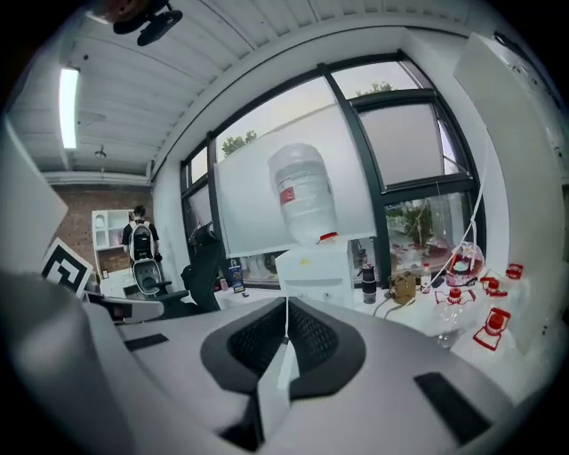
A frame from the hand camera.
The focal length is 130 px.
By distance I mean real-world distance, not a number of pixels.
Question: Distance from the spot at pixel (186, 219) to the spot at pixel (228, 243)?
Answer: 1.05 metres

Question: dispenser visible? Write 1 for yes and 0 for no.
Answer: 1

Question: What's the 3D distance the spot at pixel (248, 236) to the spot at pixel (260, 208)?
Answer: 0.35 metres

